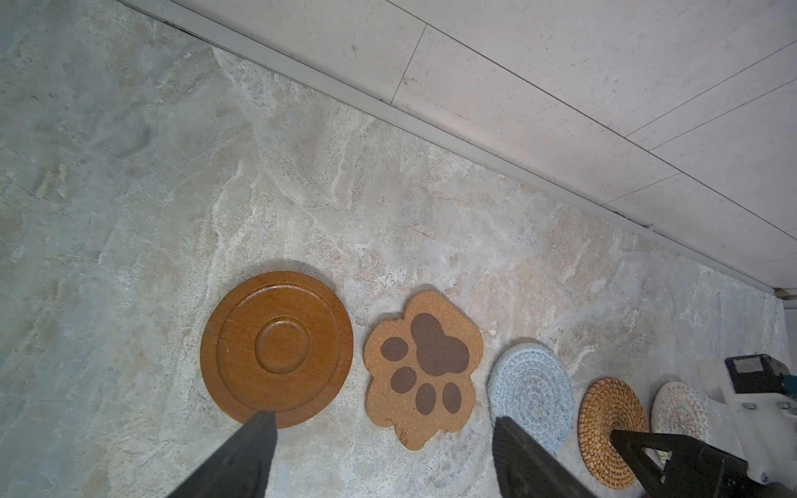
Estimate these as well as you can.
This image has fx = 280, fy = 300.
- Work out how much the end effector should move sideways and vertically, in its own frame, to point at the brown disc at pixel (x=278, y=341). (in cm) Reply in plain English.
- To line the gripper up with the brown disc at pixel (x=278, y=341) in its own frame, it should move 8.5 cm left and 6.2 cm down.
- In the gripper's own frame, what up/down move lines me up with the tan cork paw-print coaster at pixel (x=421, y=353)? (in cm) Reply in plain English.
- The up/down offset of the tan cork paw-print coaster at pixel (x=421, y=353) from the tool axis, in the end effector's frame, is 9.8 cm down.
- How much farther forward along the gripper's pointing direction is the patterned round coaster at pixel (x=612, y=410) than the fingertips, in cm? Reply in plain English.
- The approach depth from the fingertips to the patterned round coaster at pixel (x=612, y=410) is about 15.0 cm.
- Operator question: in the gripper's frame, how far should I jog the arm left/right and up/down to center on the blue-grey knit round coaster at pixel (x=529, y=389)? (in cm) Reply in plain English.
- The sideways and vertical offset from the gripper's axis to the blue-grey knit round coaster at pixel (x=529, y=389) is 14.5 cm right and 15.2 cm down.
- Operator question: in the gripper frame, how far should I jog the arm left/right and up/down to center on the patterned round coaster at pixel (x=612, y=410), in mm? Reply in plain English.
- To line the gripper up with the patterned round coaster at pixel (x=612, y=410) in its own frame, it should move 259 mm right and 201 mm down.
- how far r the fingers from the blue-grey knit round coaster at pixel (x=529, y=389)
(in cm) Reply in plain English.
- The blue-grey knit round coaster at pixel (x=529, y=389) is located 25.0 cm from the end effector's fingertips.
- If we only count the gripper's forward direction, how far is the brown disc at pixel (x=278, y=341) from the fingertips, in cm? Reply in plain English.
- The fingertips would come level with the brown disc at pixel (x=278, y=341) after a forward move of 10.5 cm.
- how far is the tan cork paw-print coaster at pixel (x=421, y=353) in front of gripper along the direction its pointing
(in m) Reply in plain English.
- In the pointing direction, the distance still to close between the jaws and the tan cork paw-print coaster at pixel (x=421, y=353) is 0.129 m.
